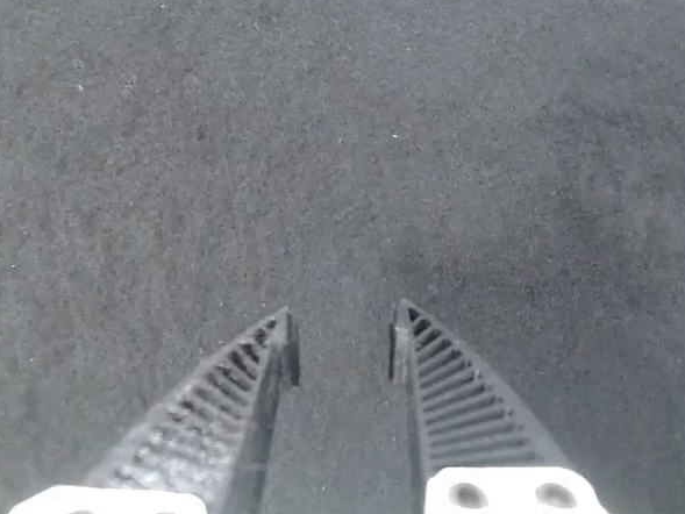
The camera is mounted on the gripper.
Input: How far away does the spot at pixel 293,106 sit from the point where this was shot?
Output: ~204 millimeters
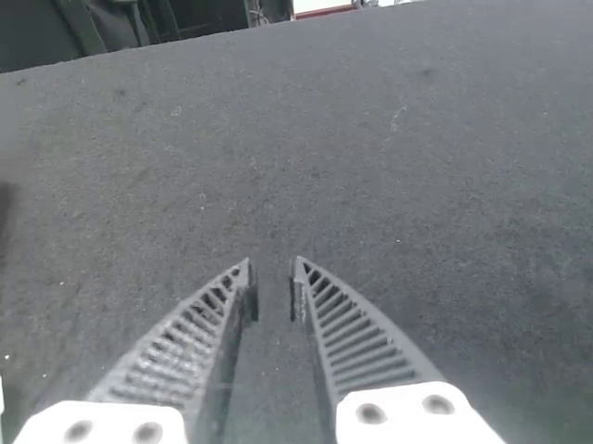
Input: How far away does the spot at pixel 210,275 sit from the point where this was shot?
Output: ~242 millimeters
